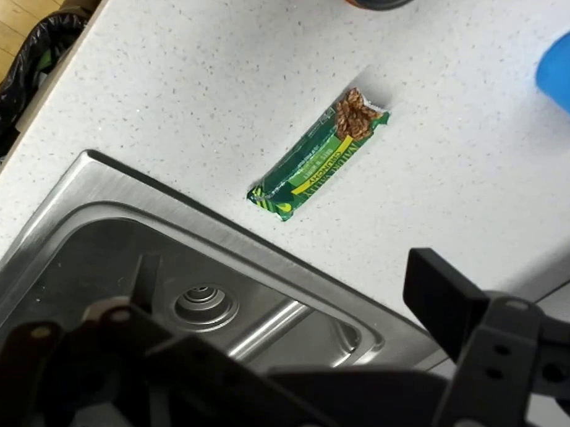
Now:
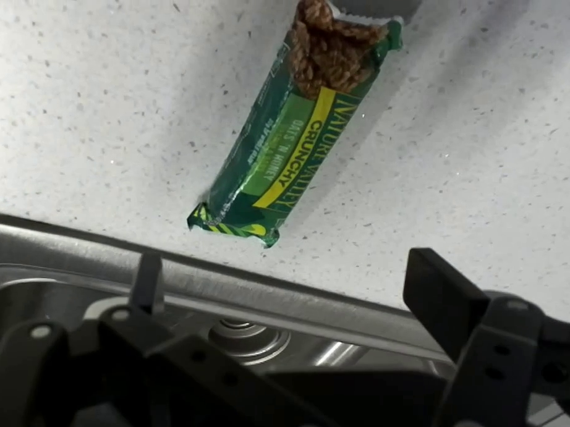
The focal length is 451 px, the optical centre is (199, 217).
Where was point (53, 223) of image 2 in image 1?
[160, 181]
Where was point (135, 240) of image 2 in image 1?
[203, 203]
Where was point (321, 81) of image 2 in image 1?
[348, 132]
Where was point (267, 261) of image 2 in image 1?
[274, 232]
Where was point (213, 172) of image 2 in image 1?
[266, 169]
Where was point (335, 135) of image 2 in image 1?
[344, 161]
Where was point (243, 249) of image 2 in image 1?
[264, 221]
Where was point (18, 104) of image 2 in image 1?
[179, 106]
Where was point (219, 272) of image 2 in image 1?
[244, 234]
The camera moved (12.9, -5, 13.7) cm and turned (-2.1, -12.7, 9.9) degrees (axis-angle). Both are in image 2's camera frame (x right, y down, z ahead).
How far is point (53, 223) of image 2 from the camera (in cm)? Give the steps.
Match in image 1: (160, 181)
Lens distortion: small
Without the rotation = (160, 181) rotated by (2.1, 12.7, -9.9) degrees = (253, 163)
Parallax in x = 253 - 53 = 200 px
Pixels from centre = 253 - 199 = 54 px
Depth = (focal length × move right - pixels from centre × move ahead) / parallax = (451 × 12.9 - 54 × 13.7) / 200 = (5817.9 - 739.8) / 200 = 5078.1 / 200 = 25.4 cm
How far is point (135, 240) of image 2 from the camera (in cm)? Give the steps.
Match in image 1: (203, 203)
Lens distortion: small
Without the rotation = (203, 203) rotated by (2.1, 12.7, -9.9) degrees = (300, 177)
Parallax in x = 300 - 135 = 165 px
Pixels from centre = 300 - 199 = 101 px
Depth = (focal length × move right - pixels from centre × move ahead) / parallax = (451 × 12.9 - 101 × 13.7) / 165 = (5817.9 - 1383.7) / 165 = 4434.2 / 165 = 26.9 cm
